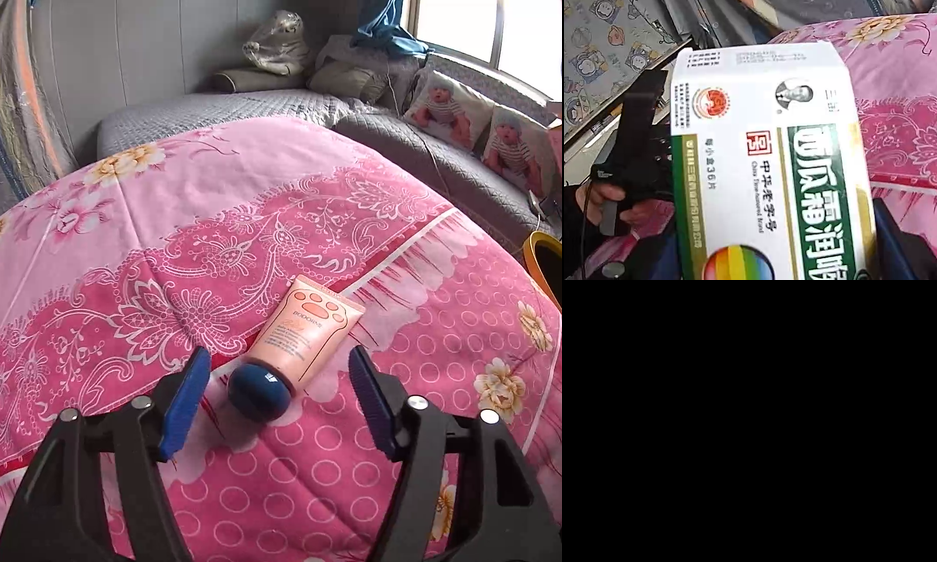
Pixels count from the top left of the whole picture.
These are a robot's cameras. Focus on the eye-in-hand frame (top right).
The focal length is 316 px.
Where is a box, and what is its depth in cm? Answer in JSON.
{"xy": [775, 190], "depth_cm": 9.9}
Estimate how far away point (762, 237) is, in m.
0.10
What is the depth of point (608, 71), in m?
2.25
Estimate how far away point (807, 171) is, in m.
0.10
